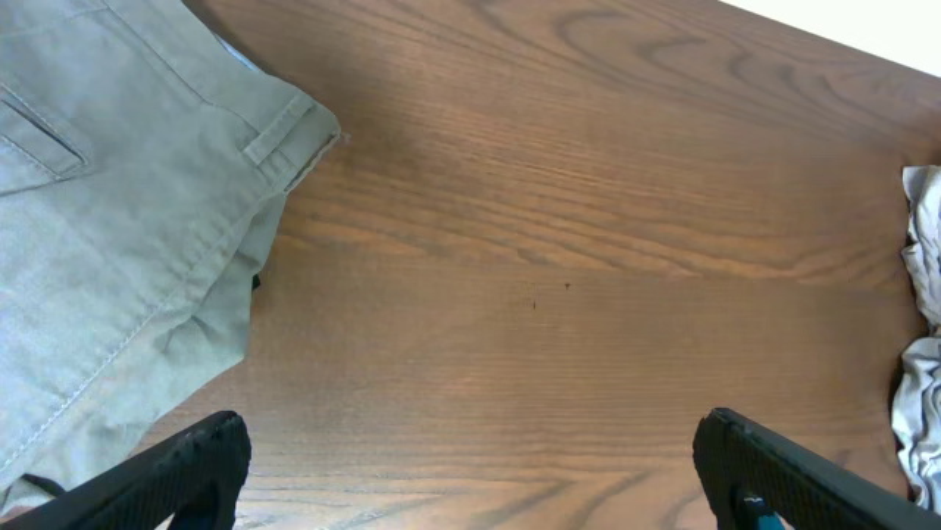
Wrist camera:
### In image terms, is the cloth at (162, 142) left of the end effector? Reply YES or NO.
YES

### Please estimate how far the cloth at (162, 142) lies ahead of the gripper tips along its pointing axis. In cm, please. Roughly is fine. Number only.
16

